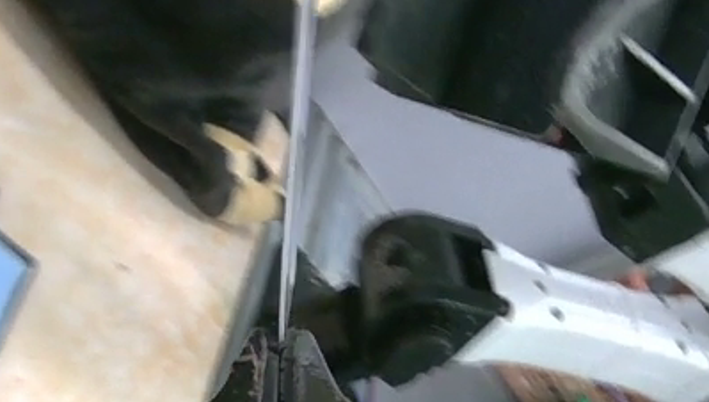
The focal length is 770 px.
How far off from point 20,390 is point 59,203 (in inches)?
4.29

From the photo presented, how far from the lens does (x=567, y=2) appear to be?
0.24m

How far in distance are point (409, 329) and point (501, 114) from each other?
20.4 centimetres

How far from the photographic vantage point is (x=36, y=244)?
36.6 cm

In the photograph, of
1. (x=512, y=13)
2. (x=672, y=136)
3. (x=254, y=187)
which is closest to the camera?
(x=672, y=136)

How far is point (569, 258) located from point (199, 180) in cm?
50.5

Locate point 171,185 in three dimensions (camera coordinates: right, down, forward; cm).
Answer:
(-11.9, -1.0, 49.0)

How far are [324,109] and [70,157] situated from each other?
38.9cm

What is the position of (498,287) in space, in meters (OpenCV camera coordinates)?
(0.080, 0.050, 0.444)

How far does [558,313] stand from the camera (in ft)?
1.51

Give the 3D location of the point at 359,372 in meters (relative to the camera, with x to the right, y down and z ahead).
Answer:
(0.002, 0.103, 0.459)

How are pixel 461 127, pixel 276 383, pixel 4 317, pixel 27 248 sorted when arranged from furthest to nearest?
1. pixel 461 127
2. pixel 27 248
3. pixel 4 317
4. pixel 276 383

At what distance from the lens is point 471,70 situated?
25.4 centimetres

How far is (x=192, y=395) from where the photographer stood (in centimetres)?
42.3

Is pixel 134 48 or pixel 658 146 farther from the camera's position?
pixel 134 48

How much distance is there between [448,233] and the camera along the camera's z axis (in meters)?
0.46

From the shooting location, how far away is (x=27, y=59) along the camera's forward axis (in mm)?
417

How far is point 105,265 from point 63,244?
29 millimetres

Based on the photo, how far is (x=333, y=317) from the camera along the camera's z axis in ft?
1.53

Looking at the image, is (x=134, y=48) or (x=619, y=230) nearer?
(x=619, y=230)

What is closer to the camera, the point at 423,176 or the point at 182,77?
the point at 182,77

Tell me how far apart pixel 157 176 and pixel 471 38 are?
282 millimetres

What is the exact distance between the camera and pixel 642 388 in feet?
1.68
